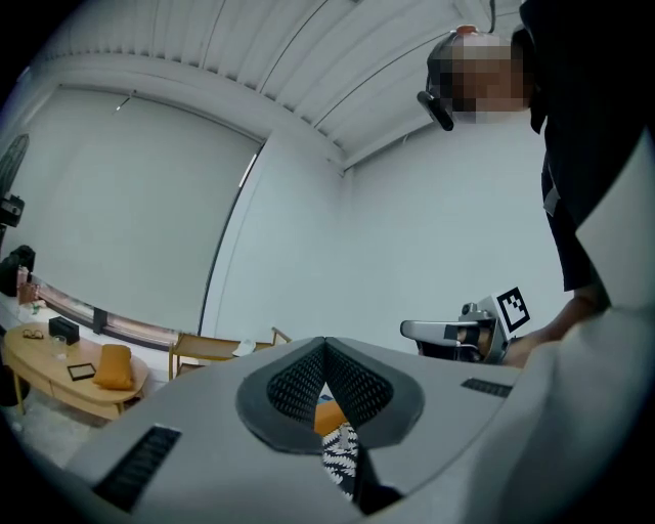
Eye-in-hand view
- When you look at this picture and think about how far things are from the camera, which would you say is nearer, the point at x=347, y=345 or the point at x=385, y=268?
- the point at x=347, y=345
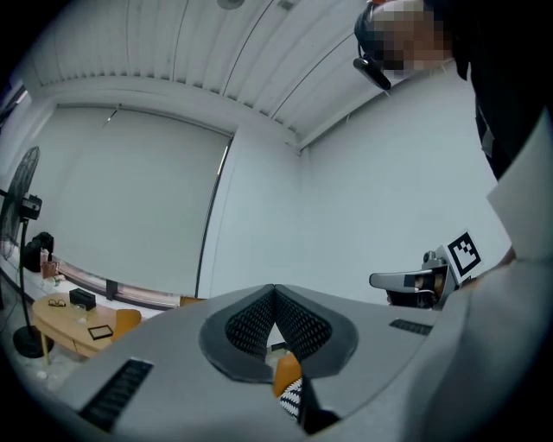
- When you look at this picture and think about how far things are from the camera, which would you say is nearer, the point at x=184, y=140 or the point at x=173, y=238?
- the point at x=173, y=238
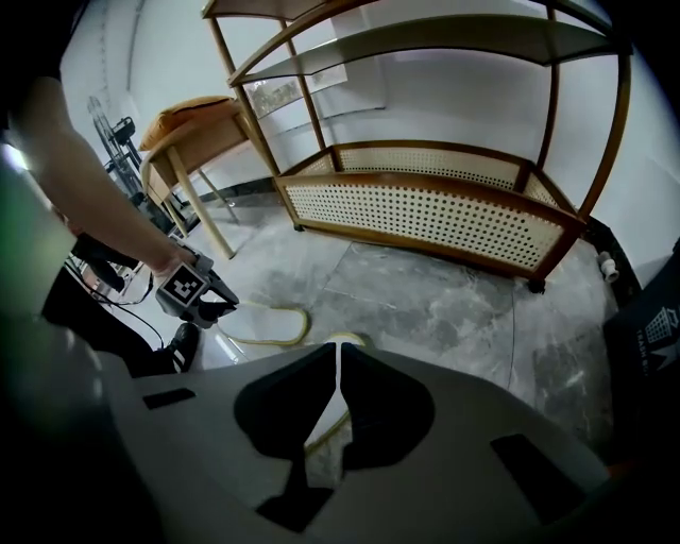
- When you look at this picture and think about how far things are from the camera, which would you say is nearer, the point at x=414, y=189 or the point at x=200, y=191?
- the point at x=414, y=189
